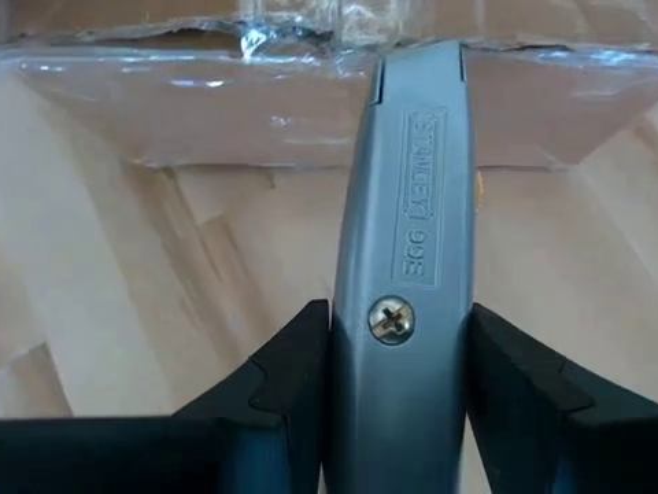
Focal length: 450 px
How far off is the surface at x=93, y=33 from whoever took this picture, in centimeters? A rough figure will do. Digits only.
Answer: 14
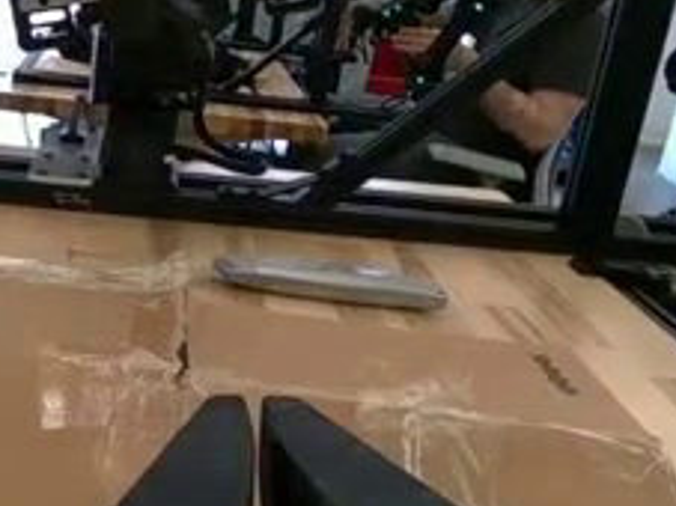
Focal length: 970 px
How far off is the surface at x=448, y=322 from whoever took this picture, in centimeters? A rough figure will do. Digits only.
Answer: 62
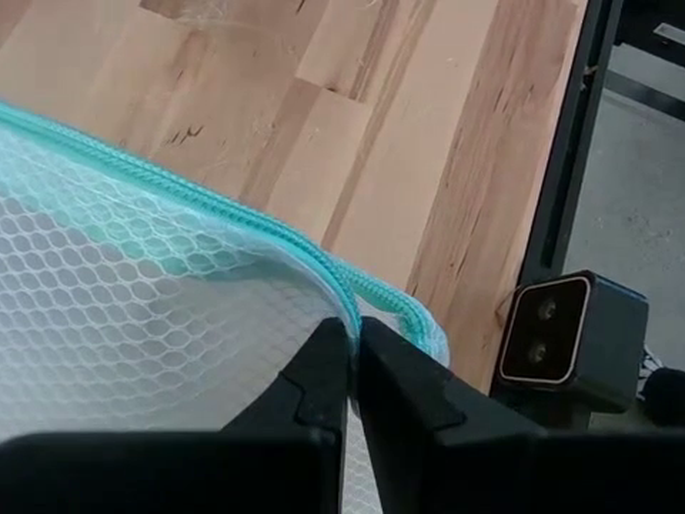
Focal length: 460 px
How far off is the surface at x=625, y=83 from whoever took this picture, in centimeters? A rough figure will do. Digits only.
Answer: 141
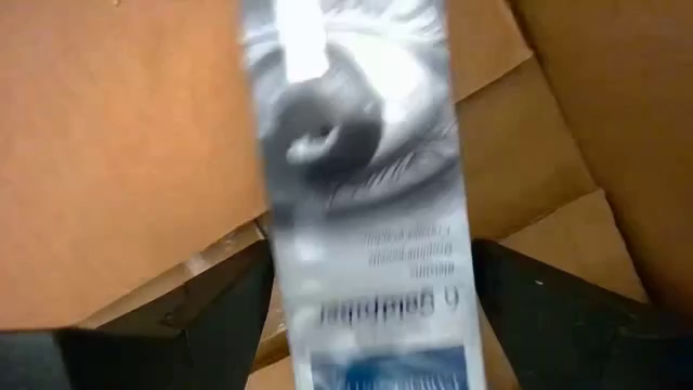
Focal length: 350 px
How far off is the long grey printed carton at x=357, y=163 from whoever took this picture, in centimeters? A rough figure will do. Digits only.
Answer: 9
